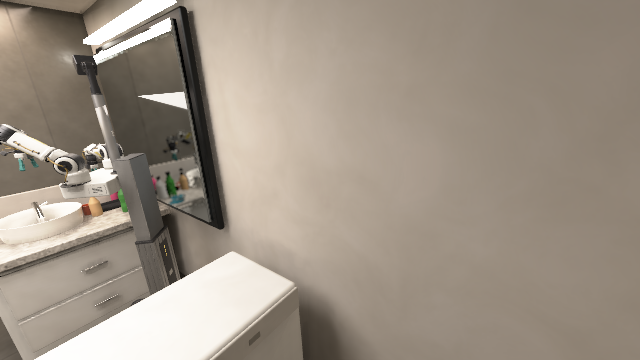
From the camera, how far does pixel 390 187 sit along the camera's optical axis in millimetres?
1017

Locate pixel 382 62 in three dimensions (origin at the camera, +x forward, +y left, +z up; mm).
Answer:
(907, -218, 410)

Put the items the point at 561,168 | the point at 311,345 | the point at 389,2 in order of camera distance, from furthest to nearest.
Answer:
the point at 311,345 > the point at 389,2 > the point at 561,168

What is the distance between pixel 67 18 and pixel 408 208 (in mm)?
3497

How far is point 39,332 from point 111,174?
1.321 m

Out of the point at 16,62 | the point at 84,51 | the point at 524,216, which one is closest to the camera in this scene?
the point at 524,216

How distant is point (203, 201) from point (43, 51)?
2.238 meters

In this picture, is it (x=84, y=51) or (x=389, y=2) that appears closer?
(x=389, y=2)

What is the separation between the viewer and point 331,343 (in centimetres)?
151.4

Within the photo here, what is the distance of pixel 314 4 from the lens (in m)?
1.005

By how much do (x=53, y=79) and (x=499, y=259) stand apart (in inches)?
144.87

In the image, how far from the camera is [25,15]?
225.5 centimetres

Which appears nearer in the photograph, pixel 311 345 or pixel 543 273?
pixel 543 273

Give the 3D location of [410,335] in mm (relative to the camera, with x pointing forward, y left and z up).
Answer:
(1150, -400, -688)

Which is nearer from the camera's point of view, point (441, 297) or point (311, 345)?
point (441, 297)

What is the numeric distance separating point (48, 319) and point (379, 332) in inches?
90.25

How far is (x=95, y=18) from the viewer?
7.733 ft

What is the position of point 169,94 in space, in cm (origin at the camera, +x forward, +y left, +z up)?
(168.1, 97.3, 55.3)

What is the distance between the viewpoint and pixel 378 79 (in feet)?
3.056

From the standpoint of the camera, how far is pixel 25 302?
1.733m

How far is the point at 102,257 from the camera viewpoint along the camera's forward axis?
203.2cm

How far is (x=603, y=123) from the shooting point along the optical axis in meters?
0.627

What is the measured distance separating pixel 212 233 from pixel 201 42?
1361 mm
